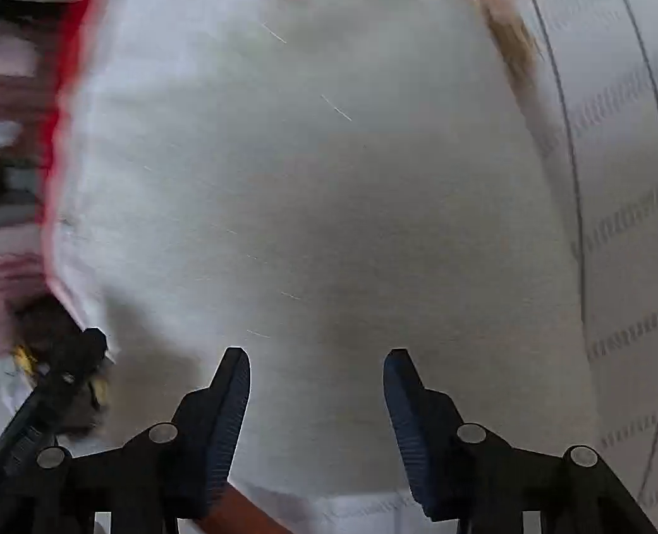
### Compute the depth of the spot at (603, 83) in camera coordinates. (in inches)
5.1 in

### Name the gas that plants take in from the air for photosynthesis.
carbon dioxide

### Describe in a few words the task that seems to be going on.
handling or smoothing a cloth

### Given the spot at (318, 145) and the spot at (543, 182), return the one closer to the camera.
The spot at (543, 182)

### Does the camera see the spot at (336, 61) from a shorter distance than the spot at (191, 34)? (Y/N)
Y

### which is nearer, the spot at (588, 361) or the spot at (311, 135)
The spot at (588, 361)

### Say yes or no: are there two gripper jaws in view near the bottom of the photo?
Yes, two gripper jaws are in view.

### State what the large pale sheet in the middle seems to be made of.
It seems to be made of woven fabric.

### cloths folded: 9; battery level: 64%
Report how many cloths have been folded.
9 cloths

